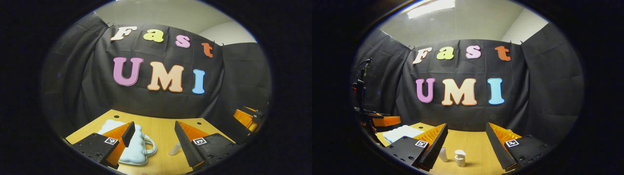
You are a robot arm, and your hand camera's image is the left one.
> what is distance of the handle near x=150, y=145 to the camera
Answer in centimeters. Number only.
34.7
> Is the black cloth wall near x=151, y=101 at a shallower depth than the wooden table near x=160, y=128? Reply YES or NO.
NO.
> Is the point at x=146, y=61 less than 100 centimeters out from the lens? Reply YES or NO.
YES.
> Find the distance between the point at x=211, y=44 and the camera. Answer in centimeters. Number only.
72.3
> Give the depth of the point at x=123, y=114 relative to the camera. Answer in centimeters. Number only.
70.9
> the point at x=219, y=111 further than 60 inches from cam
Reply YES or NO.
NO.
